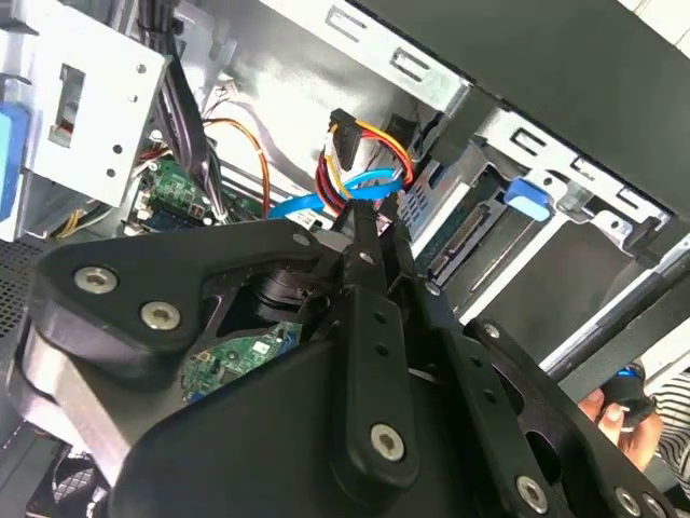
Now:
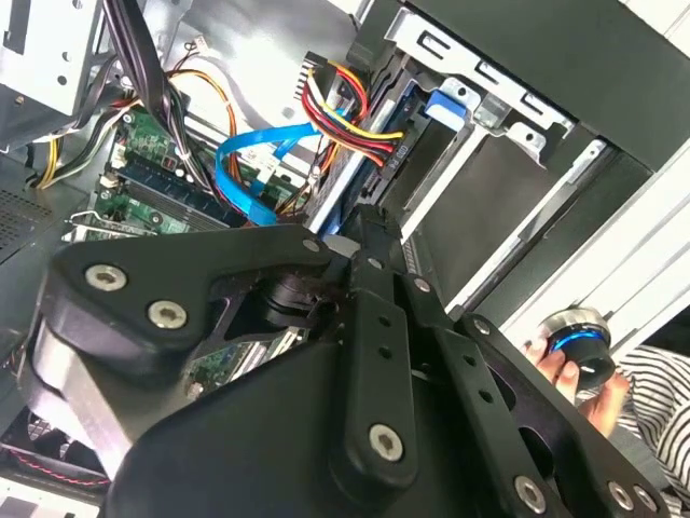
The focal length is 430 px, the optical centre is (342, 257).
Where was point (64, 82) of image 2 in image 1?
[113, 175]
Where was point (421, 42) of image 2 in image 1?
[514, 139]
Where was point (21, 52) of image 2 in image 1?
[67, 145]
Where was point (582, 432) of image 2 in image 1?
on the gripper
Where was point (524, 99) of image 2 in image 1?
[620, 194]
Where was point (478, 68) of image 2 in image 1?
[573, 164]
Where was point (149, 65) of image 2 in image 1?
[195, 138]
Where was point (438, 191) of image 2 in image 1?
[510, 275]
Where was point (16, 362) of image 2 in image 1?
hidden
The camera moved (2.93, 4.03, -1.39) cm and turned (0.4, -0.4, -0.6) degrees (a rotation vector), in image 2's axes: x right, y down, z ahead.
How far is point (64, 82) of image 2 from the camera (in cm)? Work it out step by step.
Match in image 1: (113, 175)
Lens distortion: small
With the camera's turn undone = (113, 175) rotated by (-0.4, 0.4, 0.6) degrees = (118, 176)
Parallax in y = 176 - 82 = 94 px
Pixels from centre = 176 - 257 = -81 px
Depth = (focal length · move down - pixels from centre · move ahead) / parallax = (430 · 4.03 - (-81) · (-1.39)) / 94 = (1732.9 - 112.59) / 94 = 1620.31 / 94 = 17.2 cm
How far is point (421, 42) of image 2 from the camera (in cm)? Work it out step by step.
Match in image 1: (514, 139)
Lens distortion: small
With the camera's turn undone = (514, 139) rotated by (-0.4, 0.4, 0.6) degrees = (518, 144)
Parallax in y = 144 - 42 = 102 px
Pixels from centre = 144 - 257 = -113 px
Depth = (focal length · move down - pixels from centre · move ahead) / parallax = (430 · 4.03 - (-113) · (-1.39)) / 102 = (1732.9 - 157.07) / 102 = 1575.83 / 102 = 15.4 cm
